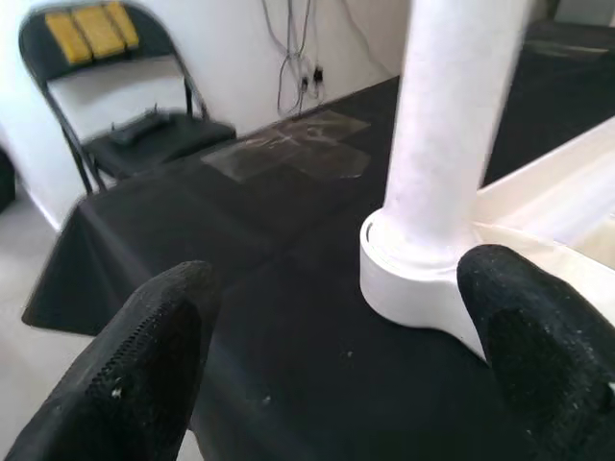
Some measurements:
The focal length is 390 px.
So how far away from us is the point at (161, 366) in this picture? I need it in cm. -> 6.7 cm
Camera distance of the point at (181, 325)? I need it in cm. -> 7.3 cm
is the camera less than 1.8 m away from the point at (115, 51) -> Yep
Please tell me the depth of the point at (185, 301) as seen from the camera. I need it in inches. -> 3.1 in
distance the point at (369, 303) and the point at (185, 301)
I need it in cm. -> 12.5 cm
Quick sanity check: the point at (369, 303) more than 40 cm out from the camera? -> Nope
